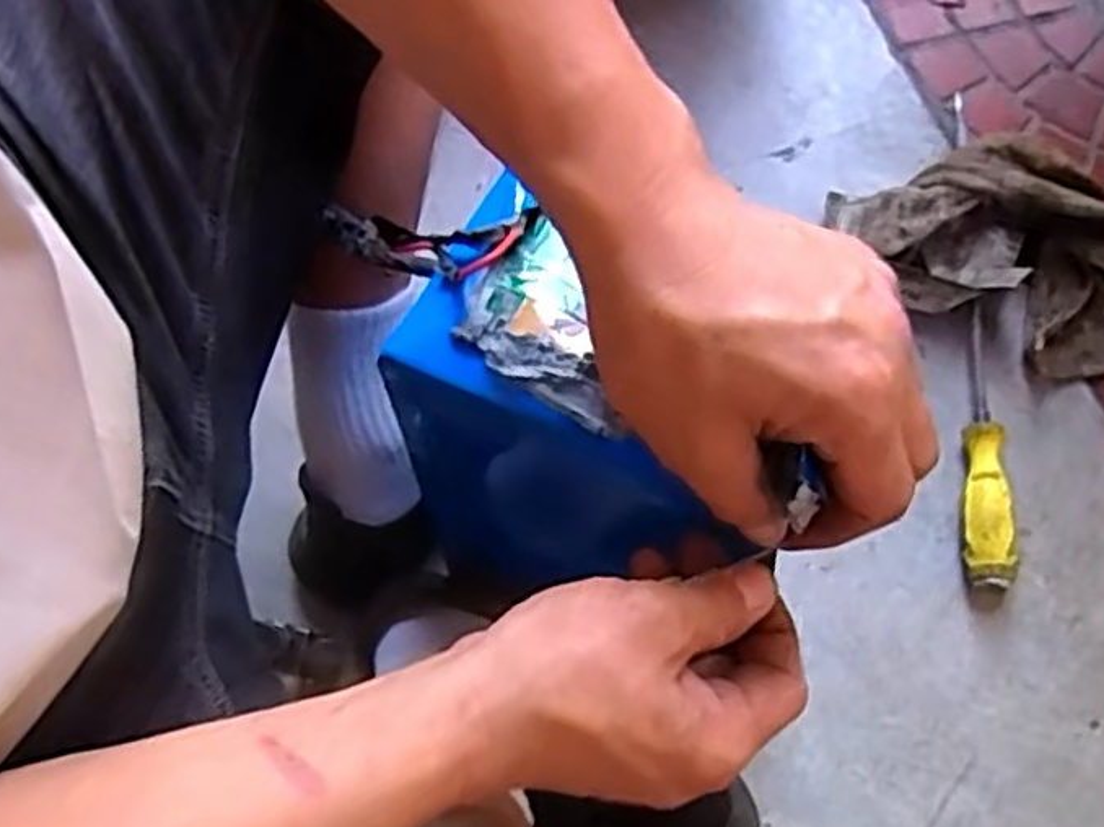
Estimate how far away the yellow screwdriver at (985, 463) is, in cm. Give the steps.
Edge pixels: (982, 299), (982, 591)
Actual span across the line of sight ≈ 20.4 cm
Apparent span = 591 − 299 = 292 px
Focal length ≈ 1010 px
Depth = focal length × actual span / apparent span = 1010 × 20.4 / 292 = 70.6 cm
